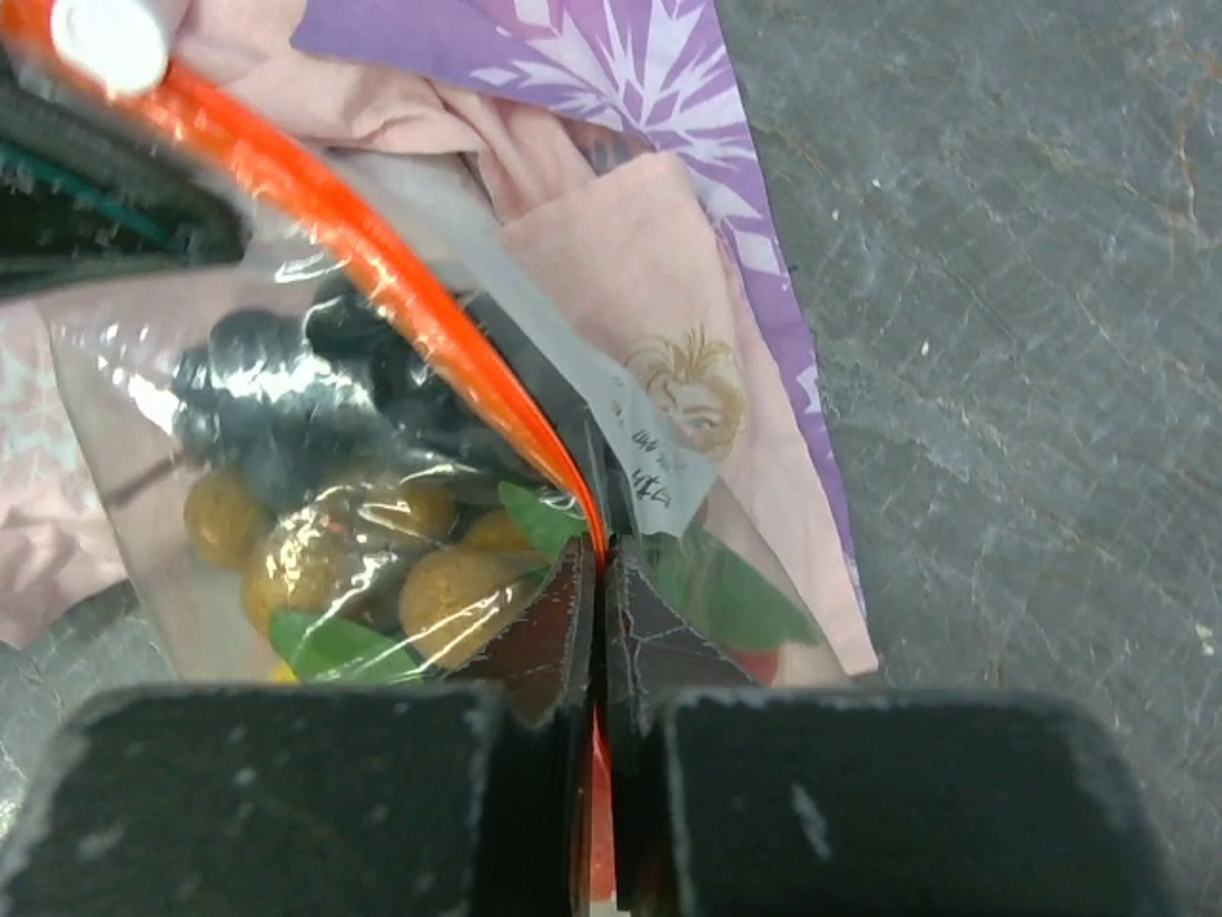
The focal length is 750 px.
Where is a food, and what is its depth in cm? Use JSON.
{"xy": [464, 593], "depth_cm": 16.4}
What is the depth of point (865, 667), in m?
0.30
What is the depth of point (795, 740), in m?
0.03
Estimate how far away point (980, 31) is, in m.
0.34
